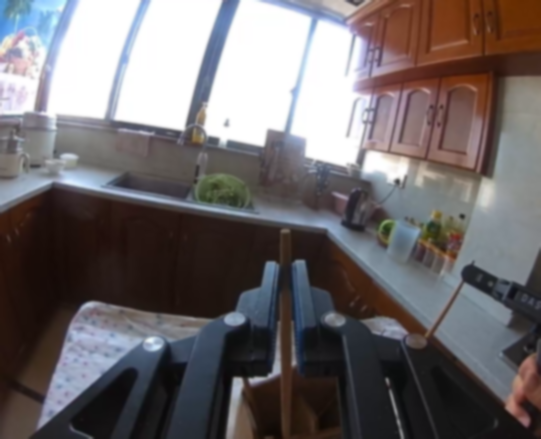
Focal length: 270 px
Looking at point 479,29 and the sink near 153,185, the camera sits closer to point 479,29.
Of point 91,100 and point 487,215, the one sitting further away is point 91,100.
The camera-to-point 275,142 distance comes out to 1.6 m.
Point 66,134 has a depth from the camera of 1.4 m.
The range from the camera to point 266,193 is 1.7 m.
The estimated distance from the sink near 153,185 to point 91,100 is 0.9 m.
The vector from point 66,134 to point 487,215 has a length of 2.4 m.
